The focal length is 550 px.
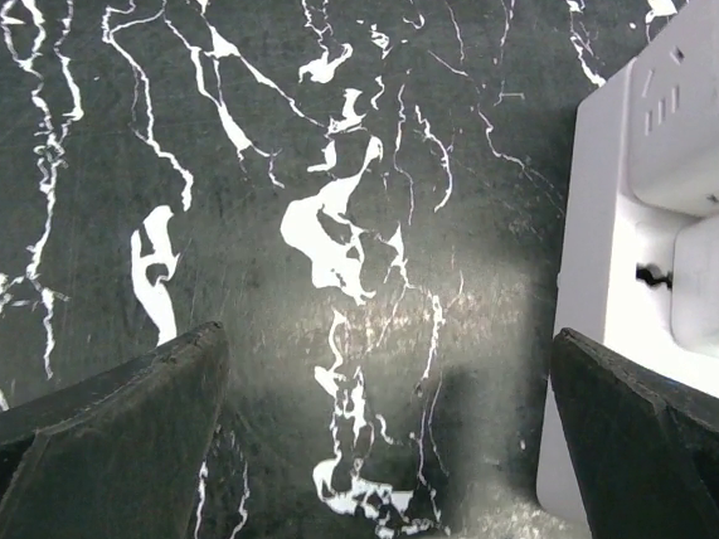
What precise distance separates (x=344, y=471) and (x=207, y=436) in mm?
48

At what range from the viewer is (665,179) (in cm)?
15.1

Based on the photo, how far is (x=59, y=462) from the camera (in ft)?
0.256

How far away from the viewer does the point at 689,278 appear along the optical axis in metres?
0.158

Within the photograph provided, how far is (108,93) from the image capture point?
17.9 centimetres

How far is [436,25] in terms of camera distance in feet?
0.680

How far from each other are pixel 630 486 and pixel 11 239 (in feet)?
0.565

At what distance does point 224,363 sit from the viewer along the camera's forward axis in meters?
0.151

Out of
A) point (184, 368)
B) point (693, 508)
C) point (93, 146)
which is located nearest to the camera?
point (693, 508)

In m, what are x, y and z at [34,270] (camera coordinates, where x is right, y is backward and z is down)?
(-0.094, -0.163, 0.000)

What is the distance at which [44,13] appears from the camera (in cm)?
18.1

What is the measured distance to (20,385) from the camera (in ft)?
0.511

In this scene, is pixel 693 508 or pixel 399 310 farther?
pixel 399 310

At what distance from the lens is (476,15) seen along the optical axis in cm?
21.2

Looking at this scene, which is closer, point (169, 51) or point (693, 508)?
point (693, 508)

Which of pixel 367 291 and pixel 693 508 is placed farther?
pixel 367 291

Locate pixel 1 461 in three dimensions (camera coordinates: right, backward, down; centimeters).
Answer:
(-4.2, -6.7, 2.3)

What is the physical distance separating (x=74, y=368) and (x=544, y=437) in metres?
0.145

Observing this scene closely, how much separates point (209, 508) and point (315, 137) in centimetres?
12.0

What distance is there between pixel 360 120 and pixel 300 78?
0.083 ft

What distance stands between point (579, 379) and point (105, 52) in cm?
17.5

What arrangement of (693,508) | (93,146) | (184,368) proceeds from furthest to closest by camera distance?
1. (93,146)
2. (184,368)
3. (693,508)

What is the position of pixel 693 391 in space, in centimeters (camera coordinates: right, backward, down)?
(6.1, -9.5, 2.2)
